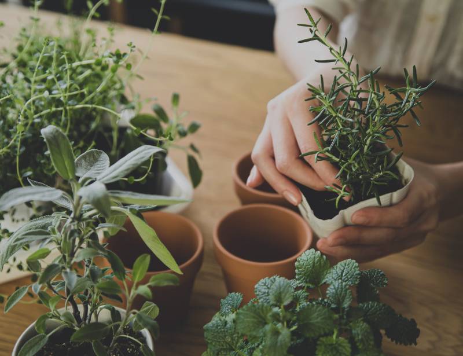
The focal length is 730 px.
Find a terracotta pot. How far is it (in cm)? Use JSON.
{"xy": [179, 249], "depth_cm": 65.7}
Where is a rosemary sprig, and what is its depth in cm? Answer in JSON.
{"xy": [360, 122], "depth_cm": 55.6}
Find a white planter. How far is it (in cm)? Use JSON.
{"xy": [347, 213], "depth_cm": 61.1}
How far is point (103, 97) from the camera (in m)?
0.710
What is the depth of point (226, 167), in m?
0.838
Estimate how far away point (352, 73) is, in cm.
55.2
